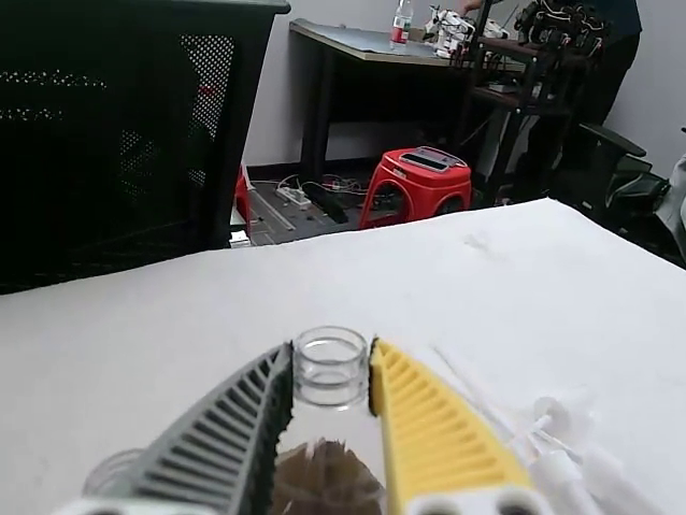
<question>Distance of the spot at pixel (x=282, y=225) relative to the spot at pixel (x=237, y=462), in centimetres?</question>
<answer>Around 167 cm</answer>
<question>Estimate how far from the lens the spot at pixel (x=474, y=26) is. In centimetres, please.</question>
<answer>Around 183 cm</answer>
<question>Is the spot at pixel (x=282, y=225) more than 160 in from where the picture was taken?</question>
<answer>No</answer>
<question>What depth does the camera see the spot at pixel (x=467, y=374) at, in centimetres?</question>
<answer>Around 30 cm</answer>
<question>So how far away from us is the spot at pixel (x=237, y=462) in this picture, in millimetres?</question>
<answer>Around 85 mm</answer>
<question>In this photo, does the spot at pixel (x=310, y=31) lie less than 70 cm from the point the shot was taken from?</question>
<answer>No</answer>
